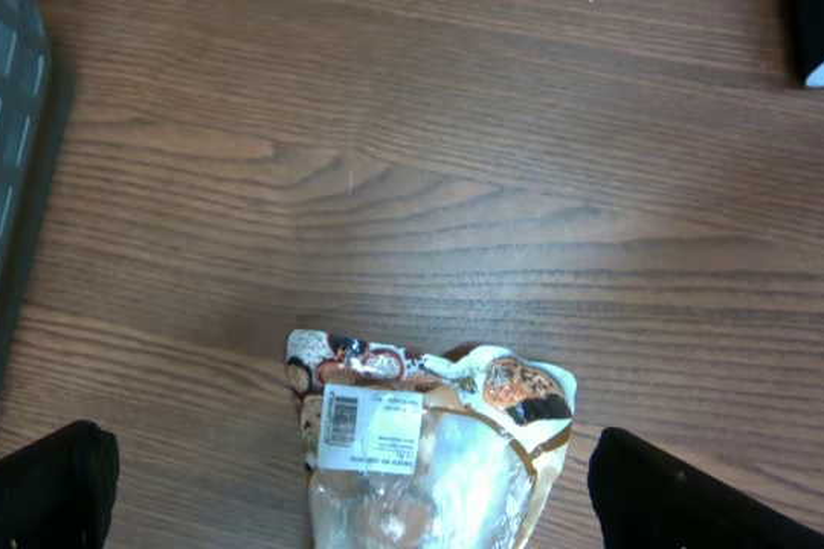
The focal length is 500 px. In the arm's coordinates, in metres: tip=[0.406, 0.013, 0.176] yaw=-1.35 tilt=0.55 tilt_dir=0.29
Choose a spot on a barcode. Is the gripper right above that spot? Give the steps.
Barcode: pixel (342, 403)
Spot straight below the gripper: (358, 372)
Error right in the image: about -0.007 m
Error up in the image: about -0.015 m
Image right, in the arm's axes = (cos(yaw), sin(yaw)) = (cos(-1.35), sin(-1.35)) = (0.219, -0.976)
Image up, in the arm's axes = (-sin(yaw), cos(yaw)) = (0.976, 0.219)
Move = error right * image right + error up * image up = -0.007 * (0.219, -0.976) + (-0.015) * (0.976, 0.219) = (-0.016, 0.004) m
Target = tip + move = (0.406, 0.013) + (-0.016, 0.004) = (0.390, 0.017) m
Distance to move = sqrt((-0.016)^2 + 0.004^2) = 0.016 m
Lined up (within 0.02 m)? 0.016 < 0.02, so yes
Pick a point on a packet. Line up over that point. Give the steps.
Packet: pixel (434, 433)
Spot straight below the gripper: (358, 372)
Error right in the image: about 0.038 m
Error up in the image: about -0.029 m
Image right, in the arm's axes = (cos(yaw), sin(yaw)) = (cos(-1.35), sin(-1.35)) = (0.219, -0.976)
Image up, in the arm's axes = (-sin(yaw), cos(yaw)) = (0.976, 0.219)
Move = error right * image right + error up * image up = 0.038 * (0.219, -0.976) + (-0.029) * (0.976, 0.219) = (-0.020, -0.043) m
Target = tip + move = (0.406, 0.013) + (-0.020, -0.043) = (0.386, -0.030) m
Distance to move = sqrt((-0.020)^2 + (-0.043)^2) = 0.047 m
Lined up to begin with (within 0.02 m)? 0.047 >= 0.02, so no
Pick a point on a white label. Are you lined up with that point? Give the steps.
White label: pixel (370, 417)
Spot straight below the gripper: (358, 372)
Error right in the image: about 0.006 m
Error up in the image: about -0.021 m
Image right, in the arm's axes = (cos(yaw), sin(yaw)) = (cos(-1.35), sin(-1.35)) = (0.219, -0.976)
Image up, in the arm's axes = (-sin(yaw), cos(yaw)) = (0.976, 0.219)
Move = error right * image right + error up * image up = 0.006 * (0.219, -0.976) + (-0.021) * (0.976, 0.219) = (-0.019, -0.010) m
Target = tip + move = (0.406, 0.013) + (-0.019, -0.010) = (0.387, 0.003) m
Distance to move = sqrt((-0.019)^2 + (-0.010)^2) = 0.021 m
Lined up (within 0.02 m)? 0.021 >= 0.02, so no
